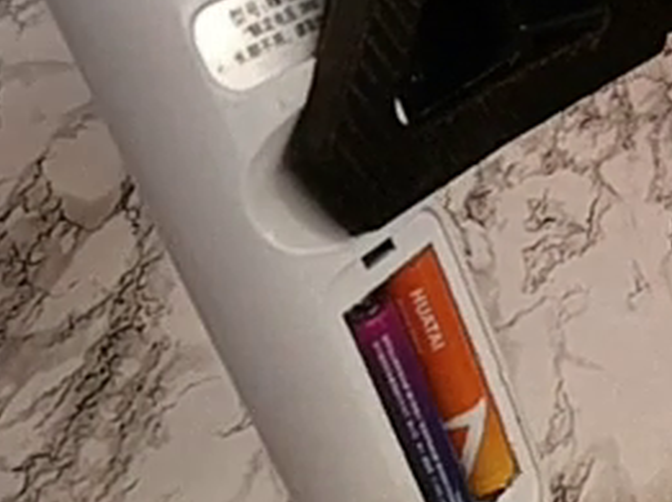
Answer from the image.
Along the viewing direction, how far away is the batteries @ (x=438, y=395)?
13.2 cm
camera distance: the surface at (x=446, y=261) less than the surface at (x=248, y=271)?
No
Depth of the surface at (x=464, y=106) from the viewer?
12.6 cm
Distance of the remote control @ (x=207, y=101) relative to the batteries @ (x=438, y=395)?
5.7 cm
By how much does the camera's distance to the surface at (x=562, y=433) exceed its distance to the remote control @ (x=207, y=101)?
26.4 cm
